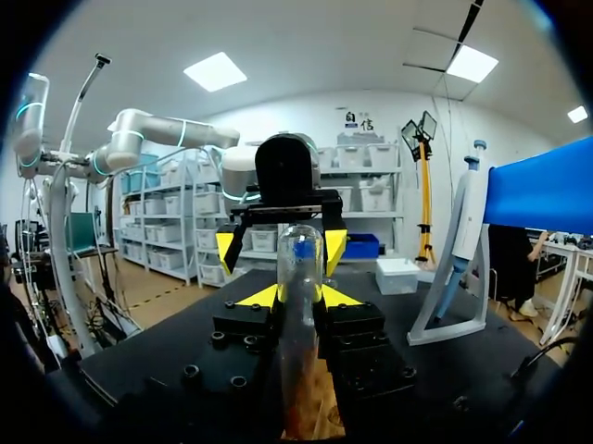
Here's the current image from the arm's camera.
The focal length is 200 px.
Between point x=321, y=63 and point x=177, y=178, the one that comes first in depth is point x=321, y=63.
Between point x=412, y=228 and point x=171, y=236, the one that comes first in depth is point x=412, y=228.
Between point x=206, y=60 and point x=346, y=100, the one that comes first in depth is point x=206, y=60.
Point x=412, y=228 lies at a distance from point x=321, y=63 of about 2.20 m.
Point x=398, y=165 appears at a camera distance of 1.67 m.
